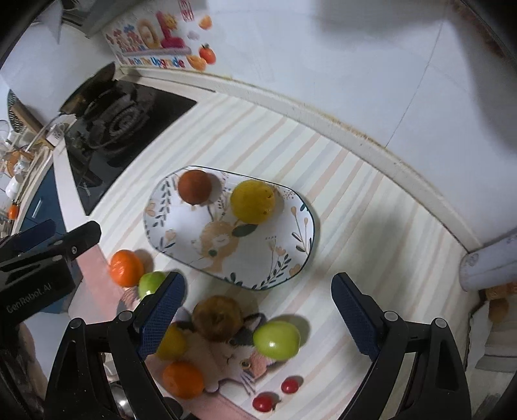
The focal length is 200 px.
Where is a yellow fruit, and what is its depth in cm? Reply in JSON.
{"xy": [252, 202], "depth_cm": 25.3}
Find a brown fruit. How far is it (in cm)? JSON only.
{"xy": [218, 317], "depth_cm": 21.5}
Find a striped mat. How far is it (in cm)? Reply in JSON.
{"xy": [355, 193], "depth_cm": 31.1}
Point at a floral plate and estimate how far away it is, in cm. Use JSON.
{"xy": [290, 251], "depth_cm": 27.7}
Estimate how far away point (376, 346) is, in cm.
5.6
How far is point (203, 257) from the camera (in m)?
0.28
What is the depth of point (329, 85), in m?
0.26
